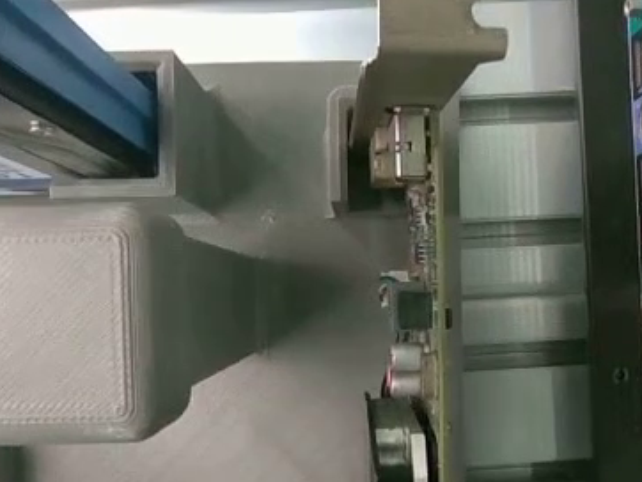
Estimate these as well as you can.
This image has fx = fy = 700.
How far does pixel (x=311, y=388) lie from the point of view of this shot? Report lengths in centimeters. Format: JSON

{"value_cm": 22.2}

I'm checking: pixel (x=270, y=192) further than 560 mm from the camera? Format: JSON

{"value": false}

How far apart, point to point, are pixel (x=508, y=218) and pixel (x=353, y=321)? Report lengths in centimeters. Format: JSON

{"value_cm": 6.0}

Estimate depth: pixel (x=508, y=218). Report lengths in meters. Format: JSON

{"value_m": 0.226}

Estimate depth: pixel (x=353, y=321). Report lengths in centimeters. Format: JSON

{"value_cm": 22.3}

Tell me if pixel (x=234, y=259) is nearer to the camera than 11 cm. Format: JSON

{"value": false}

